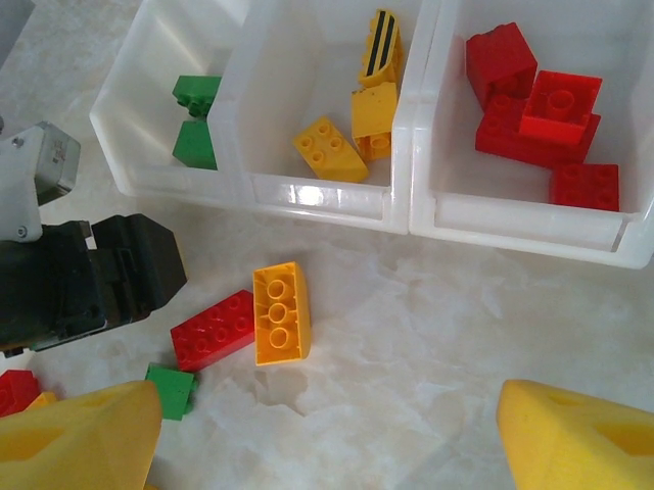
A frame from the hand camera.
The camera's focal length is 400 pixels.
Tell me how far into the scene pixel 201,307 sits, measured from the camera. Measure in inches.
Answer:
12.1
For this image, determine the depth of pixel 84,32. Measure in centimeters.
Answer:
48.5
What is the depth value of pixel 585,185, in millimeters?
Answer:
223
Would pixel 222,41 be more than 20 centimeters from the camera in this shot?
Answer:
yep
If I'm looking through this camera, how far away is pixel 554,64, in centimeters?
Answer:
27.4
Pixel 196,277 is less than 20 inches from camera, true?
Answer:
yep
